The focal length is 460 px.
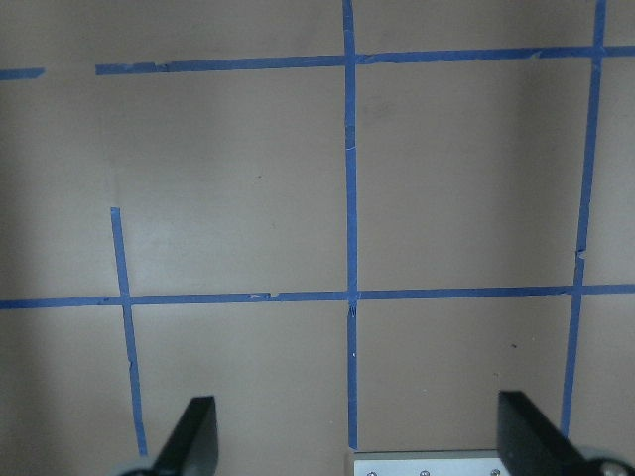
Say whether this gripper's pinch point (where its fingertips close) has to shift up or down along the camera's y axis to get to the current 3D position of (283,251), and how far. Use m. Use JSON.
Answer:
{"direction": "up", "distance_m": 0.044}

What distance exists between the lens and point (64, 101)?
0.46 metres

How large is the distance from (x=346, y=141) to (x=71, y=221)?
299 millimetres

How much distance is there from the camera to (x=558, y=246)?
480mm

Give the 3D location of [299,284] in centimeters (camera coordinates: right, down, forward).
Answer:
(-2.2, 4.9, 49.4)

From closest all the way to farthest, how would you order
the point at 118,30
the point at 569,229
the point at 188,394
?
the point at 118,30 < the point at 569,229 < the point at 188,394

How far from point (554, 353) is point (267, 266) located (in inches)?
12.89

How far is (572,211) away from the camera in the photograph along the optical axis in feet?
1.55

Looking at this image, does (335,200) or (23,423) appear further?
(23,423)

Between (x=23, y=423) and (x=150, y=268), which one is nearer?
(x=150, y=268)

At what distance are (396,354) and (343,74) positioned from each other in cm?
30.0

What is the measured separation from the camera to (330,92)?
45.3 centimetres

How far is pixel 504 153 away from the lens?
46.2 cm

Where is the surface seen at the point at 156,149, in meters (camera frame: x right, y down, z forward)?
(-0.165, -0.090, 0.468)

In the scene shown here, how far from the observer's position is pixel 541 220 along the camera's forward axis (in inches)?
18.69

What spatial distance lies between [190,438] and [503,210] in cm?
42.6

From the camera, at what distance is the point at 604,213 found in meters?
0.47

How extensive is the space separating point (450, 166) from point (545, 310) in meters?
0.19

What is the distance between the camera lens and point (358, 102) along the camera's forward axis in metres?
0.46

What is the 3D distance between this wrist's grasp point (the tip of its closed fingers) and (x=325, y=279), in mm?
332

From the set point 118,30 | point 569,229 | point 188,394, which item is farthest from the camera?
point 188,394

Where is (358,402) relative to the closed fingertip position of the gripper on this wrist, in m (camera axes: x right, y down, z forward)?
(0.032, 0.128, 0.361)

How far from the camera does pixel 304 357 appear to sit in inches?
20.14

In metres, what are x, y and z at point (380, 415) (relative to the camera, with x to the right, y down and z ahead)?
(0.069, 0.201, 0.524)

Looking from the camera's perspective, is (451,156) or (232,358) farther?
(232,358)

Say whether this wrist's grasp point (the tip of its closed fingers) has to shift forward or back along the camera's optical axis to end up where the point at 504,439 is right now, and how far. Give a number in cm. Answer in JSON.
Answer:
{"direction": "back", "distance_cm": 2.0}

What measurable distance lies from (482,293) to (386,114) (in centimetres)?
21.4
